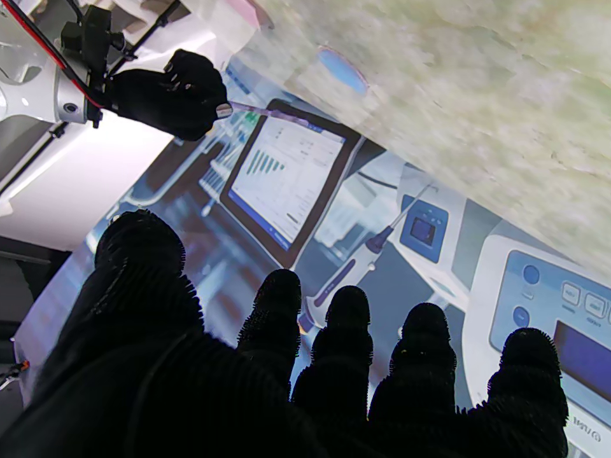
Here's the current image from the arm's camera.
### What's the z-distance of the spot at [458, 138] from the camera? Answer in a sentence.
I'd say 15.8 inches.

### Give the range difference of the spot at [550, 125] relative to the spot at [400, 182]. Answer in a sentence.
That's about -18.3 inches.

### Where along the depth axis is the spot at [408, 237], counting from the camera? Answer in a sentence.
It's about 26.3 inches away.

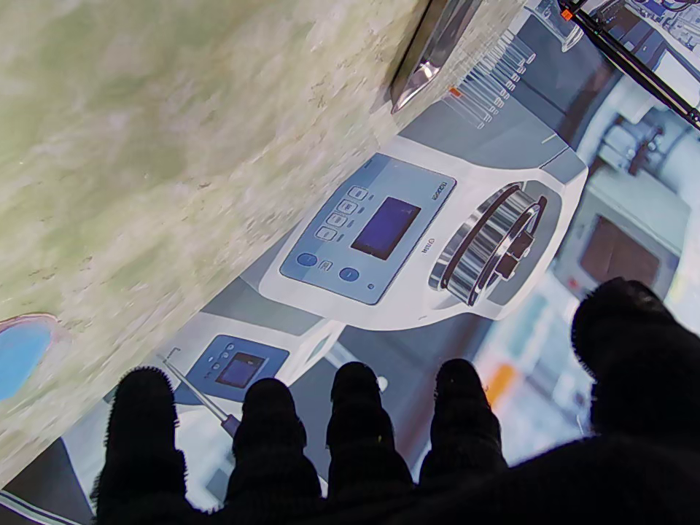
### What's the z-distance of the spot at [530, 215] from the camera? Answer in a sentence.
I'd say 31.5 inches.

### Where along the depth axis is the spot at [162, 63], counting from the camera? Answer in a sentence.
It's about 6.7 inches away.

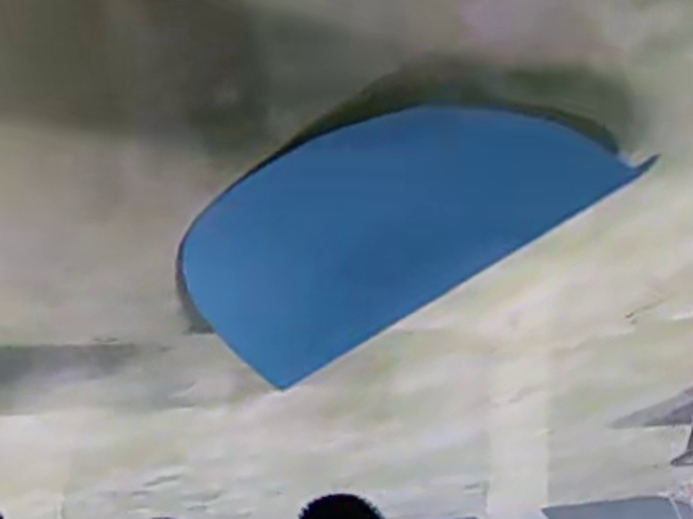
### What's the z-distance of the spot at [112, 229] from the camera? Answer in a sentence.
I'd say 5.5 inches.

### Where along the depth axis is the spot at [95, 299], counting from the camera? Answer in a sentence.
It's about 6.3 inches away.

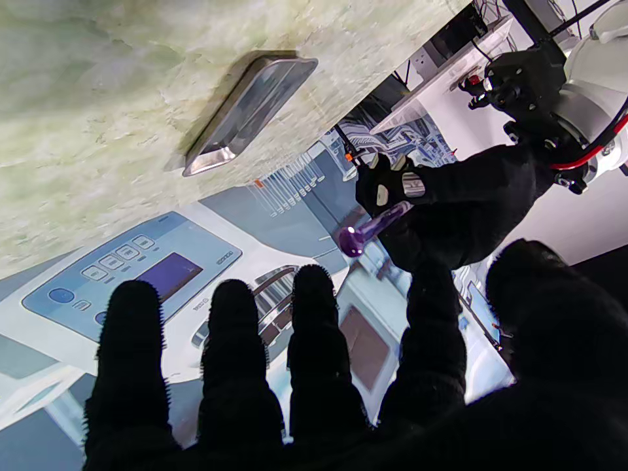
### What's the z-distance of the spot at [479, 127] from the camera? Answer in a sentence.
I'd say 121.0 inches.

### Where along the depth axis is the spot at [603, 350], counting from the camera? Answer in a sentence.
It's about 2.4 inches away.

